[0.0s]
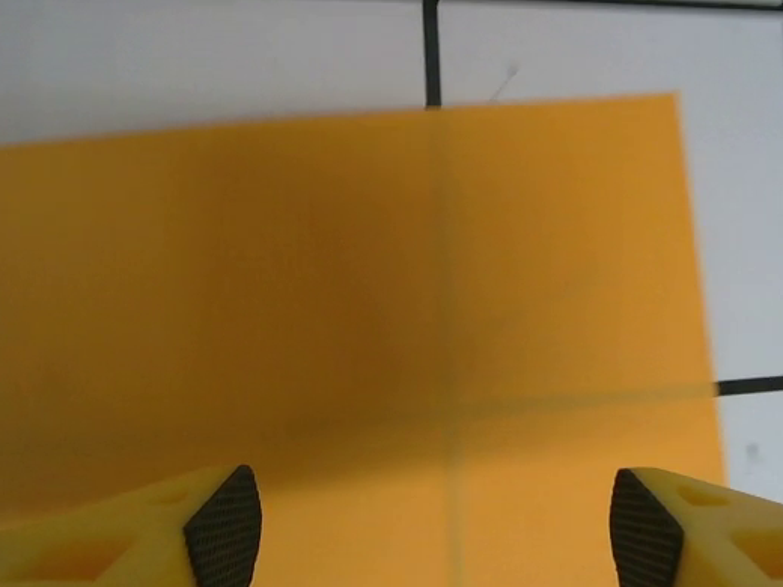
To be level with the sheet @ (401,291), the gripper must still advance 5 cm.
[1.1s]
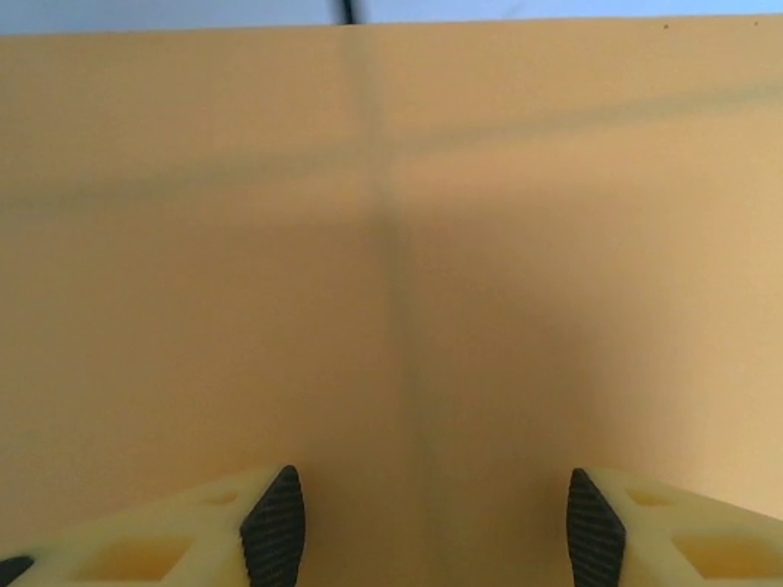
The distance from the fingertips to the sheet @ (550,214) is 5 cm.
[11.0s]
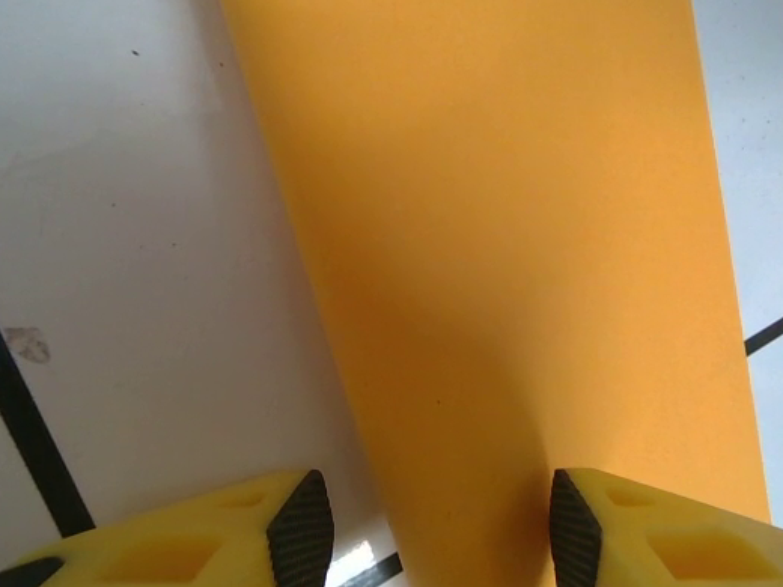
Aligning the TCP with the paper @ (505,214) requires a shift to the right.
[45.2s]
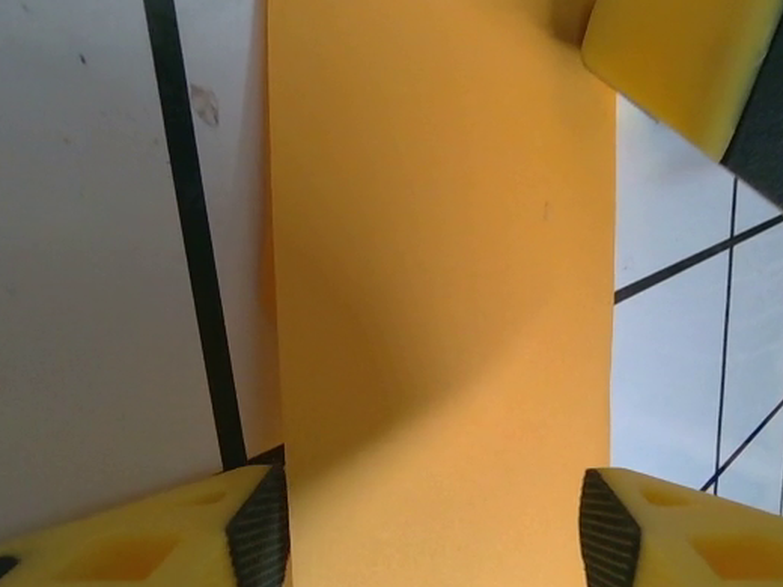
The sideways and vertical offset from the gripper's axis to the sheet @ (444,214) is 0 cm right and 3 cm up.
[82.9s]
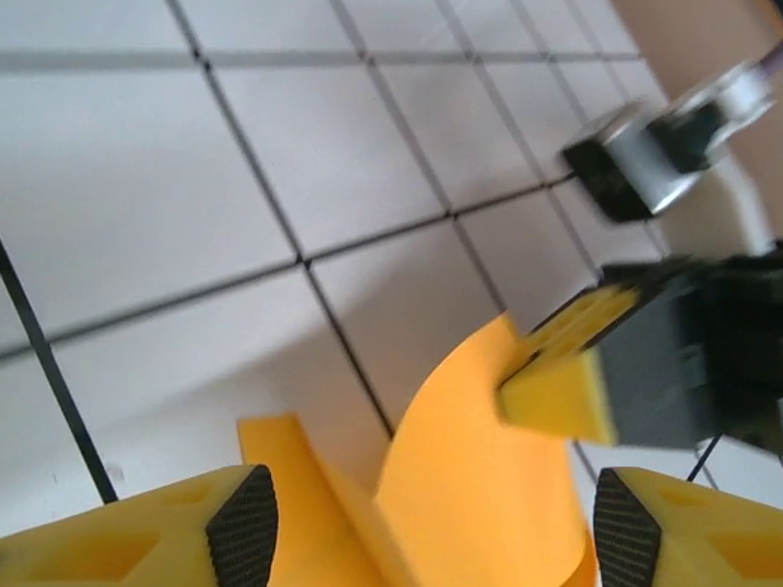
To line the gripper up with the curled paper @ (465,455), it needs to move 1 cm right.
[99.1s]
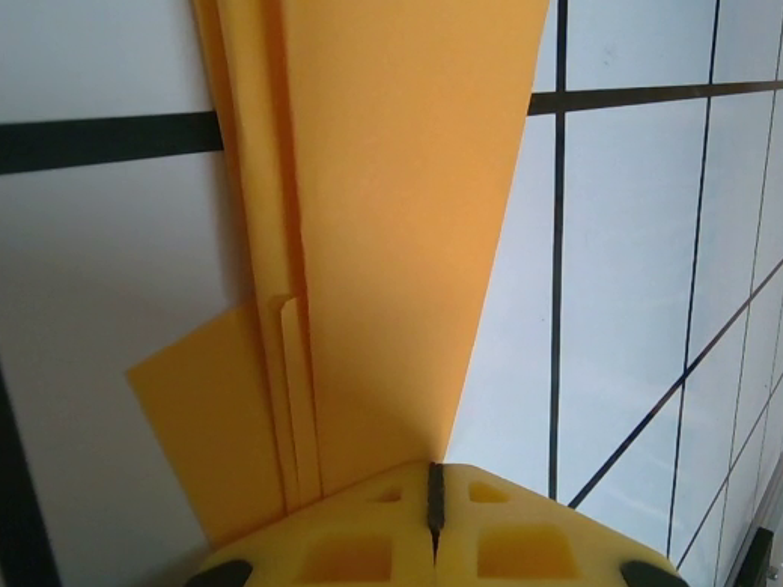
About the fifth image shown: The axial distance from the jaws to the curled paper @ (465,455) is 8 cm.
